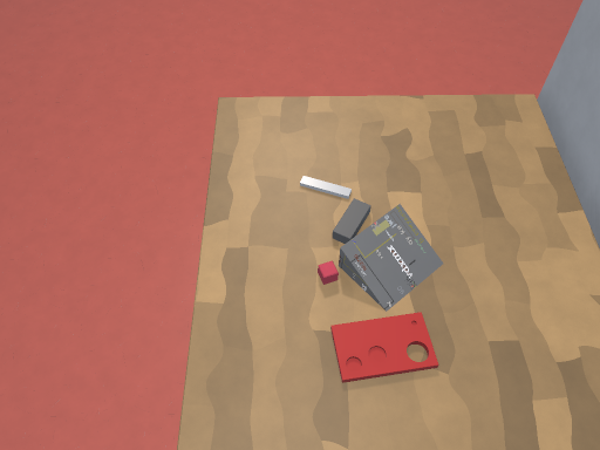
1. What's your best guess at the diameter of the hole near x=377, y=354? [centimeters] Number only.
2.8
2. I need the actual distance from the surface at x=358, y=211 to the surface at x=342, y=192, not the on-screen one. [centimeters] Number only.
6.4
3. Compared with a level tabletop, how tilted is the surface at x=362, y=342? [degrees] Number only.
0
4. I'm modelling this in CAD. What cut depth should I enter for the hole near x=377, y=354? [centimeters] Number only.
0.5
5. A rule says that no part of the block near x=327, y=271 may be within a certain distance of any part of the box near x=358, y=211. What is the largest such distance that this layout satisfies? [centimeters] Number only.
5.7
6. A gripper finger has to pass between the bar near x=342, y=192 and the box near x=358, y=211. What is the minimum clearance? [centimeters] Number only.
1.8
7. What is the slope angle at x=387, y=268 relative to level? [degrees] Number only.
26
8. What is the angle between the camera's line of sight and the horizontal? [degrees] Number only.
54
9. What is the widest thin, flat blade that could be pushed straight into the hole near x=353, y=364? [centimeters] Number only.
2.4
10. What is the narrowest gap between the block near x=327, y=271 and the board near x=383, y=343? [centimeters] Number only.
8.0
